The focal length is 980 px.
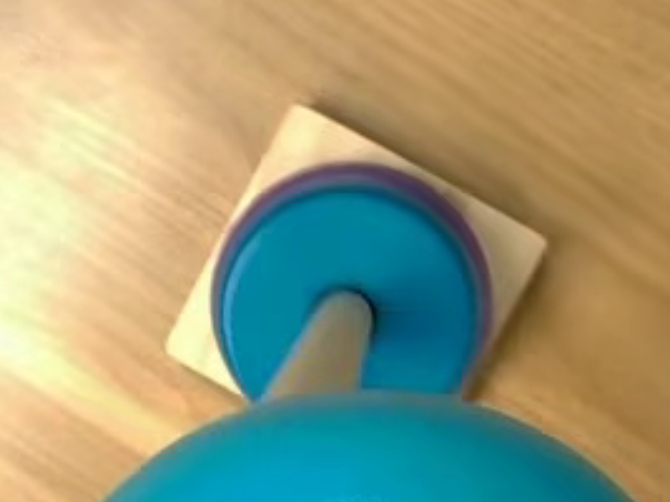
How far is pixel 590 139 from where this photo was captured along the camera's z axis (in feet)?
0.966

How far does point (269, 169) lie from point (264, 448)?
0.665 feet

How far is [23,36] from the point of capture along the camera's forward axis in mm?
303

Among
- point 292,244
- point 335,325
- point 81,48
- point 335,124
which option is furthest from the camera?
point 81,48

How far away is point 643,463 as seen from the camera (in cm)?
30.3

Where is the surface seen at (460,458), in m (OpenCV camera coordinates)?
(0.011, 0.017, 0.082)

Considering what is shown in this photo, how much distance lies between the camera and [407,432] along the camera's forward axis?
8.4 cm

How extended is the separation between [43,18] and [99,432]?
0.131 m

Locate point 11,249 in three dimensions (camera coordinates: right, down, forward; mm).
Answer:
(-102, 0, 310)

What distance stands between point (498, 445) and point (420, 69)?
22.4cm

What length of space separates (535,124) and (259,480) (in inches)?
9.12

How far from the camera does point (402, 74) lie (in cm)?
29.6

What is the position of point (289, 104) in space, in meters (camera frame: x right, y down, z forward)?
(-0.014, -0.045, 0.300)

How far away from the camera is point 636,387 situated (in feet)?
0.987

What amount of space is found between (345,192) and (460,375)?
2.17 inches

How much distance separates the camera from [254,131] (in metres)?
0.301

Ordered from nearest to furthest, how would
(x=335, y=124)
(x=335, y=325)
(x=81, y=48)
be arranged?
1. (x=335, y=325)
2. (x=335, y=124)
3. (x=81, y=48)

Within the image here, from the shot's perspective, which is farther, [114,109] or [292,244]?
[114,109]

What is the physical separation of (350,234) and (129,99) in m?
0.099

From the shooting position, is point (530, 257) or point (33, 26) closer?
point (530, 257)

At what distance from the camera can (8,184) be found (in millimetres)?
308

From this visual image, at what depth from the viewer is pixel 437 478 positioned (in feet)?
0.263
